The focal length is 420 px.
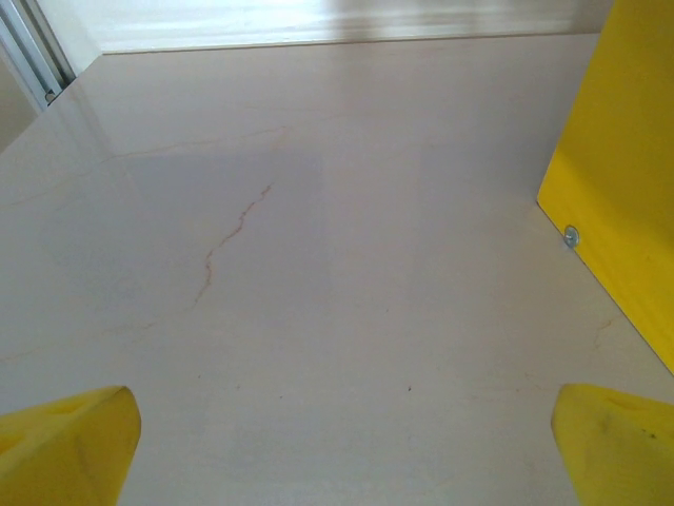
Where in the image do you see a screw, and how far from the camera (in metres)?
(569,237), 0.210 metres

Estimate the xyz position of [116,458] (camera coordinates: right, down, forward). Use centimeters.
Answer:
(-4.7, 4.3, 8.7)

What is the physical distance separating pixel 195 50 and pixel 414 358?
39.3cm

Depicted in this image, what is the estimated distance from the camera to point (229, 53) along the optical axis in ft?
1.344

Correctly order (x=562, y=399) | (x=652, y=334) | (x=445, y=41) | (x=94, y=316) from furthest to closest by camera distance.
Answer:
(x=445, y=41) → (x=94, y=316) → (x=652, y=334) → (x=562, y=399)

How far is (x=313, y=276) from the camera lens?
208 mm

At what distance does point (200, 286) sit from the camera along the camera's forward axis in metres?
0.208

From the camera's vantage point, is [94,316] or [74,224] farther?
[74,224]

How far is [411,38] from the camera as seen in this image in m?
0.411

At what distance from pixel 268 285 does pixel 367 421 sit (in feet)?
0.269

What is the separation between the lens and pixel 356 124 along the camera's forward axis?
11.96 inches

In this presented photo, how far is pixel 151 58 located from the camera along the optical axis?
1.345 feet

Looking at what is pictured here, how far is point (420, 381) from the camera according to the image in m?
0.168

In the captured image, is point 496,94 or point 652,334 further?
point 496,94

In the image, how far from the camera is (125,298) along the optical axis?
204 millimetres

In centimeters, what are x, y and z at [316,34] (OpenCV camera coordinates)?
(-2.1, -21.6, 40.7)

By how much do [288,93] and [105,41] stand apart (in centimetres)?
21.9

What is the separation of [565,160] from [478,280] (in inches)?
2.93
